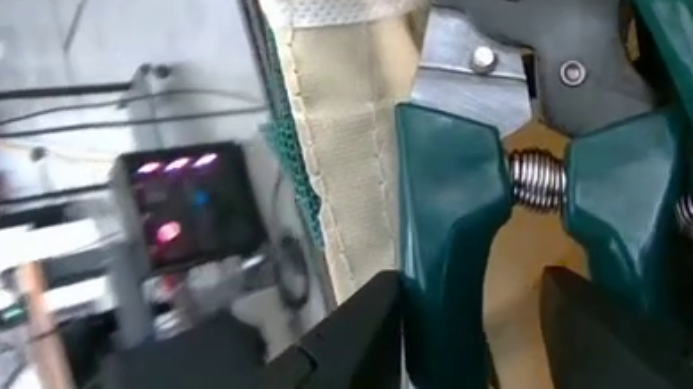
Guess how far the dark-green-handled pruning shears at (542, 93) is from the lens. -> It's 0.09 metres away.
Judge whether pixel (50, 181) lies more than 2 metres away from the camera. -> yes
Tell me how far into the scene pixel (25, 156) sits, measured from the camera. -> I'd estimate 3.02 metres.
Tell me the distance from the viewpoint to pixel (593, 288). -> Roughly 0.09 metres from the viewpoint.
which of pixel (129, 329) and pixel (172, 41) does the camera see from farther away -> Pixel (172, 41), by depth.
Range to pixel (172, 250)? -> Around 2.29 metres.
